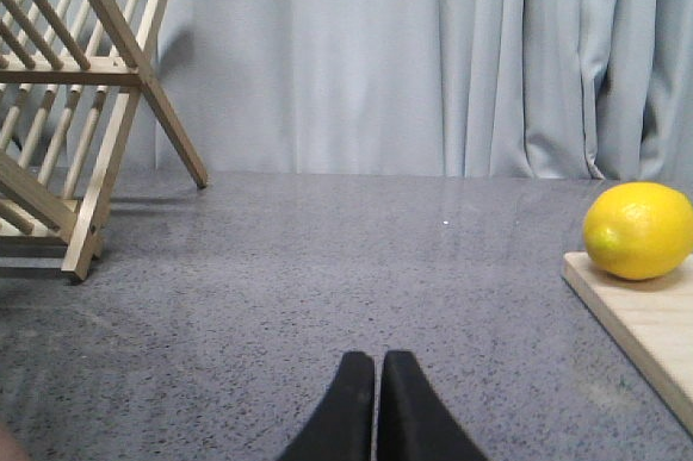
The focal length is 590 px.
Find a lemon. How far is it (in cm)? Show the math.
Position in the image: (641, 230)
Edges: (641, 181), (641, 280)
Size in the image = 280 - 181 = 99 px
Actual size ≈ 6.7 cm
Depth = focal length × actual size / size in the image = 590 × 6.7 / 99 = 39.9 cm
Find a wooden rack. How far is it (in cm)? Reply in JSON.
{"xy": [68, 107], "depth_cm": 50.3}
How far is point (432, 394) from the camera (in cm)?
9.3
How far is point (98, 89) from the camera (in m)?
0.513
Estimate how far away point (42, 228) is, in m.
0.412
